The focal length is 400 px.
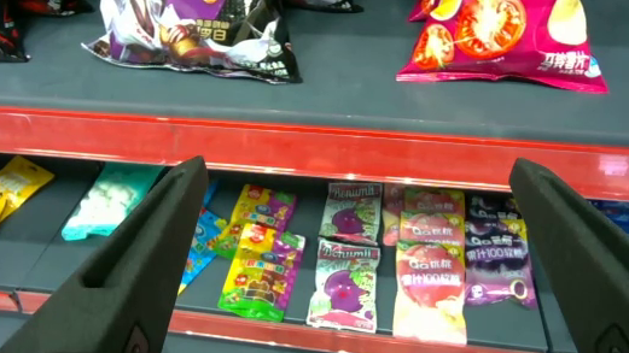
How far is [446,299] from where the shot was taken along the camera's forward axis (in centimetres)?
60.0

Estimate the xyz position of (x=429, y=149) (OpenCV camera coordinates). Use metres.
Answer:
(0.083, -0.019, 0.280)

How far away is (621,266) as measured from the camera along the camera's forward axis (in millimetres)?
80

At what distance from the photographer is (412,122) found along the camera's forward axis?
0.287 m

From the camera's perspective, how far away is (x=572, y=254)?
3.59 inches

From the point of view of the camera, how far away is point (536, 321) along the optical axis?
584mm

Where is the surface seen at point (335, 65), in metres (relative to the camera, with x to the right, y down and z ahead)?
(0.019, -0.099, 0.353)

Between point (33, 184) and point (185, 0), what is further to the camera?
point (33, 184)

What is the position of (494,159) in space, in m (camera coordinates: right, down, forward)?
(0.128, -0.012, 0.274)

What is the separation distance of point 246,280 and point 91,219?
0.372m

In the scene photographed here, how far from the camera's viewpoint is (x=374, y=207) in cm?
72.7

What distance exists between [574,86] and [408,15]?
0.180 m

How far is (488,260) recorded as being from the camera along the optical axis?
0.634 meters

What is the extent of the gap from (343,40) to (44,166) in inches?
31.77

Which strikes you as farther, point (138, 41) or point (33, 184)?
point (33, 184)

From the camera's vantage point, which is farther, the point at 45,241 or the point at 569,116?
the point at 45,241

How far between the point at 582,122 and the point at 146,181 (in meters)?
0.778

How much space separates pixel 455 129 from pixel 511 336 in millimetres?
446

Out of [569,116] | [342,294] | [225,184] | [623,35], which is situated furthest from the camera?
[225,184]

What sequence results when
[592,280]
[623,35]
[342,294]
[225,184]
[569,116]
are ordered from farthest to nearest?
1. [225,184]
2. [342,294]
3. [623,35]
4. [569,116]
5. [592,280]

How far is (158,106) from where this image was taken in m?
0.328

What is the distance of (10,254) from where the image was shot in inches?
29.39

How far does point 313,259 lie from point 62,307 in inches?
23.94
